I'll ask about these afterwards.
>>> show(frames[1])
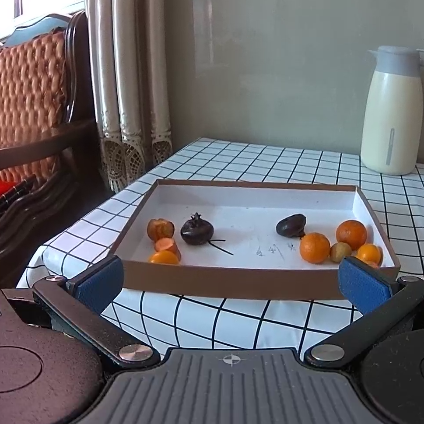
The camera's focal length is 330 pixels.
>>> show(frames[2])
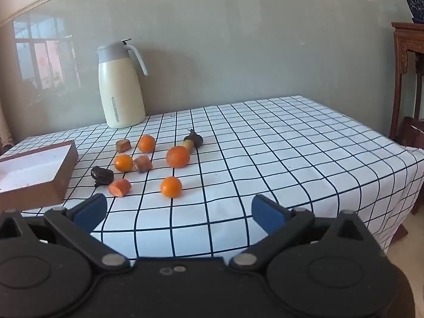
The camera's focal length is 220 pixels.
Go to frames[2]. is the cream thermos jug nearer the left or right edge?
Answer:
Left
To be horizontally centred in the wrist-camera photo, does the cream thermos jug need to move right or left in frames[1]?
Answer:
Left
